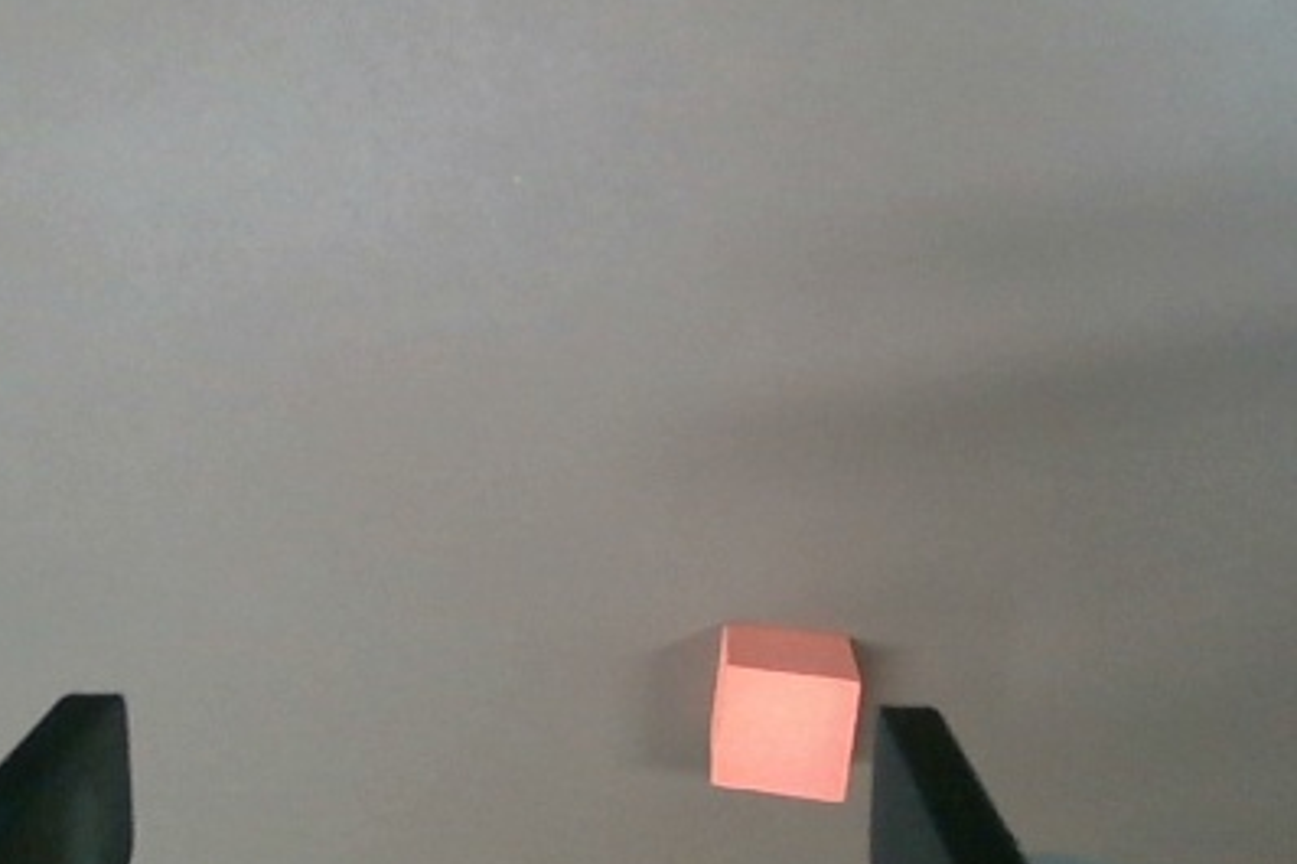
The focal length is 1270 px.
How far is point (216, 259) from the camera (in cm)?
64.8
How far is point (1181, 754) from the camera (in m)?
0.627
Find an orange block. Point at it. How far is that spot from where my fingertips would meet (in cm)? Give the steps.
Where the fingertips would meet: at (504, 772), depth ≈ 16.4 cm
Orange block: at (786, 702), depth ≈ 58.5 cm
Ahead = object depth − fingertip depth = 58.5 − 16.4 = 42.1 cm
Right of the fingertips ≈ 10.5 cm
Down from the fingertips ≈ 12.7 cm
Straight-line distance = √(ahead² + right² + down²) = √(42.1² + 10.5² + 12.7²) = 45.2 cm
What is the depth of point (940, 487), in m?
0.625
